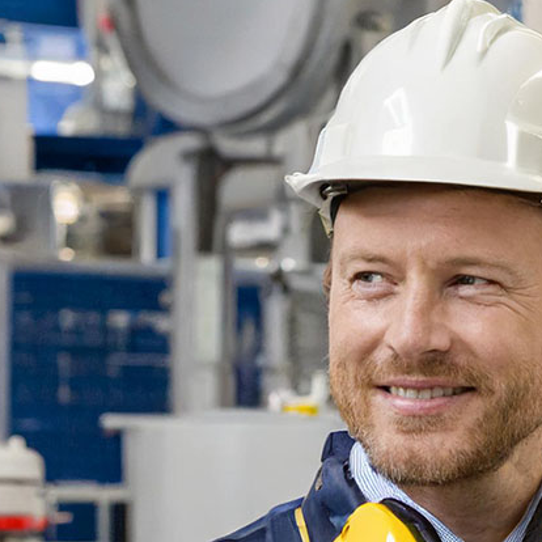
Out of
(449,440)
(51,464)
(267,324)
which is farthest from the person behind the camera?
(51,464)

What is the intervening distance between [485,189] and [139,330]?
238 inches

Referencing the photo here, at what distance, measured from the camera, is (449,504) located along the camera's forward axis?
1.53 meters

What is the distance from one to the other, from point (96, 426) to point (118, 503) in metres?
0.86

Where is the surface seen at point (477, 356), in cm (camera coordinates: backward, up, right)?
(-148, -7, 16)

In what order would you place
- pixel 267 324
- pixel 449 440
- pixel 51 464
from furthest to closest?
pixel 51 464 → pixel 267 324 → pixel 449 440

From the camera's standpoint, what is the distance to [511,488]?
5.06ft

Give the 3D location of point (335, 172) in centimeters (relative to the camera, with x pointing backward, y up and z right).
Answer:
(-154, 8, 5)

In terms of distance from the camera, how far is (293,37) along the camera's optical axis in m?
4.02

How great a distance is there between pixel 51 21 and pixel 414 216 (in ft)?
20.5

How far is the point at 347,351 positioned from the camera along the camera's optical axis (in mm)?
1516

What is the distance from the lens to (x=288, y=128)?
4194mm

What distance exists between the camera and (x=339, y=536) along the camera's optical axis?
1.48m

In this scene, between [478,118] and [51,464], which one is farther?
[51,464]

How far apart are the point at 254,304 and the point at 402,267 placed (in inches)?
244

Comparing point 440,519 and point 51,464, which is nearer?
point 440,519

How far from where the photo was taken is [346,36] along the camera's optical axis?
13.2ft

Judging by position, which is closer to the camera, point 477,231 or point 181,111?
point 477,231

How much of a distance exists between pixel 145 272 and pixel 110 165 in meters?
1.28

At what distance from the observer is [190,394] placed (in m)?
4.46

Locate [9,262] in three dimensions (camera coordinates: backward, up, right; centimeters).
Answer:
(-710, 3, -97)

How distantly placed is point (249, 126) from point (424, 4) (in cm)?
47

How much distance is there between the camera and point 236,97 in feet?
13.8
